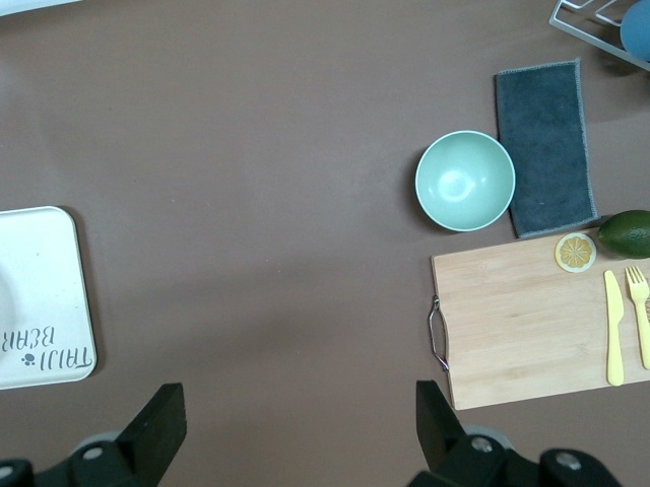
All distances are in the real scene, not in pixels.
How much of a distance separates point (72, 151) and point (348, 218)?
419mm

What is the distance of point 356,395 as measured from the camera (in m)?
0.597

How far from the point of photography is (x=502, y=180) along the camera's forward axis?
536 millimetres

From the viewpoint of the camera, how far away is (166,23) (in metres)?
0.559

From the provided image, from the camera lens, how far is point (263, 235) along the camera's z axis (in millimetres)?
581

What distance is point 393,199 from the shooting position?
0.576 meters

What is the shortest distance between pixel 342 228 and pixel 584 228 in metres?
0.358

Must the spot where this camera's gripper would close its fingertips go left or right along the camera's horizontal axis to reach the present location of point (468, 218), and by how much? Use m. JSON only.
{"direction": "right", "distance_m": 0.209}

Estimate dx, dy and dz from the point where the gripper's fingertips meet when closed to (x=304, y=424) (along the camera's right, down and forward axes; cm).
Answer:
(-2.5, 21.7, 43.8)

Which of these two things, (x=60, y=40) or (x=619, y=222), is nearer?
(x=619, y=222)

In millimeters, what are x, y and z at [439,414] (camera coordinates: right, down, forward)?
(35, 53, 121)

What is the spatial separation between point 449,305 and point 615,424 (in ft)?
1.054

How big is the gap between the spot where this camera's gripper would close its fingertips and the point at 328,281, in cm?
42.2

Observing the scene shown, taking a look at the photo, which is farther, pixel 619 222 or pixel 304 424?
pixel 304 424

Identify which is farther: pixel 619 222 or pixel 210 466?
pixel 210 466

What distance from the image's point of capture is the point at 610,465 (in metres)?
0.599

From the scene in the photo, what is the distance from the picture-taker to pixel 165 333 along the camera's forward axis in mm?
592

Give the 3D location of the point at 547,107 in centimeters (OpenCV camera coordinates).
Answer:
(31.8, -19.9, 56.1)

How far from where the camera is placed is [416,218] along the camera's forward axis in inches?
22.75

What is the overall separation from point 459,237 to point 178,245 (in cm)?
41.7

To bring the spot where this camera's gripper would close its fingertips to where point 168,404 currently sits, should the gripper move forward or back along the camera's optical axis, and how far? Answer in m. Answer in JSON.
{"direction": "back", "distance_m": 0.031}

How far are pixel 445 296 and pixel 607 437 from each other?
339 mm

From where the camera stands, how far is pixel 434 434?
122 millimetres

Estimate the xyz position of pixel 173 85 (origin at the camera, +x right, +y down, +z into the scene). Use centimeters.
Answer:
(-22.3, -23.1, 56.6)

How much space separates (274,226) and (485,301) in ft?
1.080
